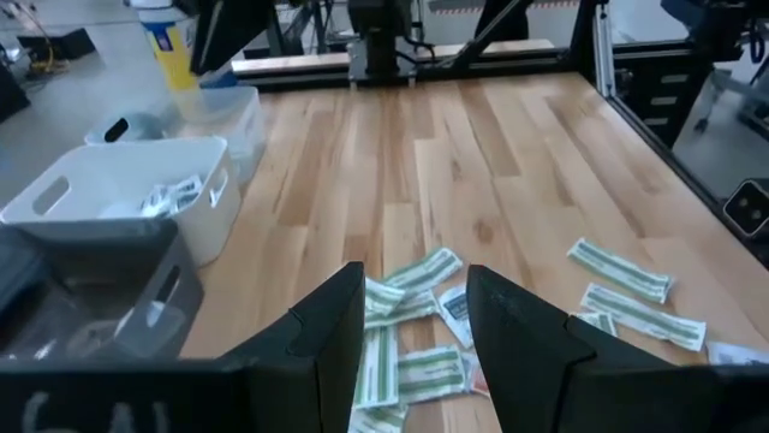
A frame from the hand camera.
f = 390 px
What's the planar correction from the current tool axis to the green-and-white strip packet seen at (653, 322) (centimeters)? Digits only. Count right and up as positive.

21, -14

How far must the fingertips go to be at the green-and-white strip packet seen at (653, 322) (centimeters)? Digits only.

31

